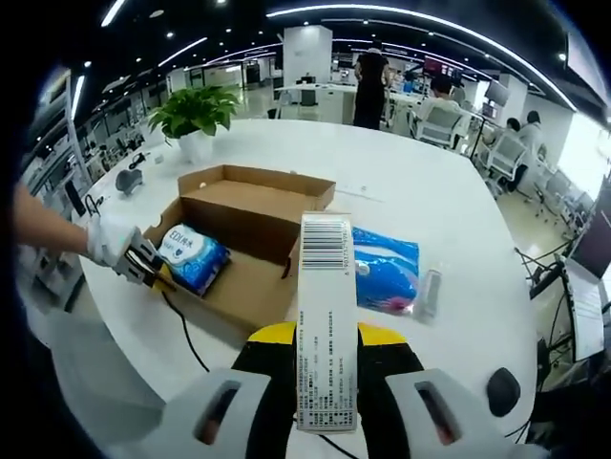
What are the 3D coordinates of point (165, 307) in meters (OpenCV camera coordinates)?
(-0.278, 0.132, 0.261)

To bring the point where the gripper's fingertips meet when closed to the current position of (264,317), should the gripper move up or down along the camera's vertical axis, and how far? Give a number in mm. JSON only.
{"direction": "down", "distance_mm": 69}

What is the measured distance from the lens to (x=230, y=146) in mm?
730

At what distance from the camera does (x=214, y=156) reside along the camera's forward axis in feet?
2.202

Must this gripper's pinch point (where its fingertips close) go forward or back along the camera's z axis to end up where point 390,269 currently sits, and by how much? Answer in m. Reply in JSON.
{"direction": "forward", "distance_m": 0.135}

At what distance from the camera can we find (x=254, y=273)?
0.324m

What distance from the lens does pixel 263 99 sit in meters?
4.217

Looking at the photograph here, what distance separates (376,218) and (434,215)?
0.162 meters

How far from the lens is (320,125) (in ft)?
2.967

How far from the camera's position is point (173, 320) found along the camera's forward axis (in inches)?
9.74

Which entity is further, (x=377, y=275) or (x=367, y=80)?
(x=367, y=80)

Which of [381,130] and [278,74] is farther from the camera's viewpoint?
[278,74]

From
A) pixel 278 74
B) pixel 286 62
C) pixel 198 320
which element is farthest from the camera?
pixel 278 74

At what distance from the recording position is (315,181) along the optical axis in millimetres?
406

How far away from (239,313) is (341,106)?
3174 millimetres

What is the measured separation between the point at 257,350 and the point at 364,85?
286.1cm

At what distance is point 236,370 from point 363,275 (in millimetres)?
223

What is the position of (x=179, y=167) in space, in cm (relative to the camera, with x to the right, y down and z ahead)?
(-56.7, -26.3, 62.8)

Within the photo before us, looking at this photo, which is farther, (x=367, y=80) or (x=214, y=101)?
(x=367, y=80)

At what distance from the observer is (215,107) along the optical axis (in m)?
0.540

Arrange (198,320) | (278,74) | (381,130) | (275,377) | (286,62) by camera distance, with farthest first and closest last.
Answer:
(278,74), (286,62), (381,130), (198,320), (275,377)

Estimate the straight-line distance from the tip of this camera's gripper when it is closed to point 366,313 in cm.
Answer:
17.6

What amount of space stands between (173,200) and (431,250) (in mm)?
691

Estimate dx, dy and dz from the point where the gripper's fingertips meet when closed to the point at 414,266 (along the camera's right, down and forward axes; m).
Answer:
(0.125, -0.008, 0.142)

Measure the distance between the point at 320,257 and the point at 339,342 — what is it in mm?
42

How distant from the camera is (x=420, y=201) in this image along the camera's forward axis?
48.2 centimetres

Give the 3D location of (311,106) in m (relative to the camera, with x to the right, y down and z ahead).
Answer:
(-0.212, -2.707, 3.684)
